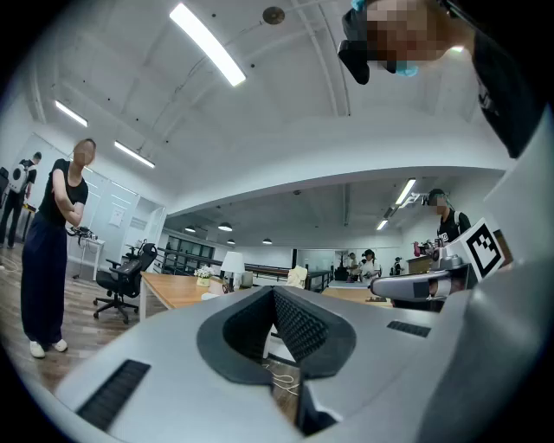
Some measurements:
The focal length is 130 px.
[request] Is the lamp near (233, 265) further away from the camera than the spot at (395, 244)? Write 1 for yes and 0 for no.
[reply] 0
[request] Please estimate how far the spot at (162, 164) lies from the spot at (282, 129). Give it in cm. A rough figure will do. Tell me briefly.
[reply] From the spot at (162, 164) to the spot at (282, 129) it is 391 cm.
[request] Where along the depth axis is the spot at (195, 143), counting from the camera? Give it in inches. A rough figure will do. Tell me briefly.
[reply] Along the camera's viewing axis, the spot at (195, 143) is 109 in out.
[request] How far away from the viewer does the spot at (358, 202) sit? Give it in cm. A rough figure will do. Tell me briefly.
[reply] The depth of the spot at (358, 202) is 399 cm.
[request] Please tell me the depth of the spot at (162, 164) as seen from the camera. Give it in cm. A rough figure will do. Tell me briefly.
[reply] The estimated depth of the spot at (162, 164) from the camera is 323 cm.
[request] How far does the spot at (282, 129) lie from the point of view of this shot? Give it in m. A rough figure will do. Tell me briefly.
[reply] Looking through the camera, the spot at (282, 129) is about 2.20 m away.
